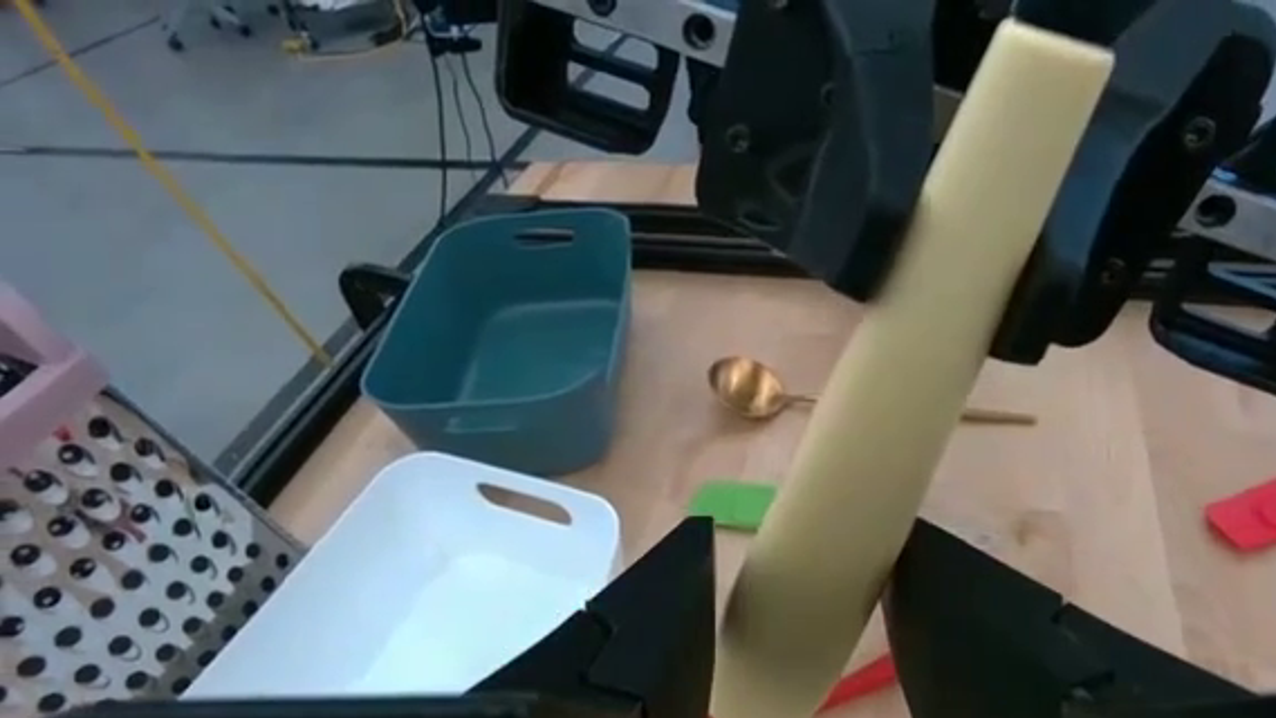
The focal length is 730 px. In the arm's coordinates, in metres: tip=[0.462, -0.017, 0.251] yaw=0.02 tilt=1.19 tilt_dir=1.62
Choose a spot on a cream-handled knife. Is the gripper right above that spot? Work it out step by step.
Cream-handled knife: pixel (940, 337)
Going straight down, the gripper lands: below the picture
Offset right in the picture ~ 0.016 m
Offset up in the picture ~ -0.008 m, ignoring height (the point only appears above the landing spot because of the viewpoint)
Picture right, in the arm's axes = (cos(yaw), sin(yaw)) = (cos(0.02), sin(0.02)) = (1.000, 0.020)
Picture up, in the arm's axes = (-sin(yaw), cos(yaw)) = (-0.020, 1.000)
Move = offset right * picture right + offset up * picture up = 0.016 * (1.000, 0.020) + (-0.008) * (-0.020, 1.000) = (0.016, -0.008) m
Target = tip + move = (0.462, -0.017) + (0.016, -0.008) = (0.478, -0.025) m
Length of the move = sqrt(0.016**2 + (-0.008)**2) = 0.018 m
Lined up (within 0.02 m)? 0.018 < 0.02, so yes
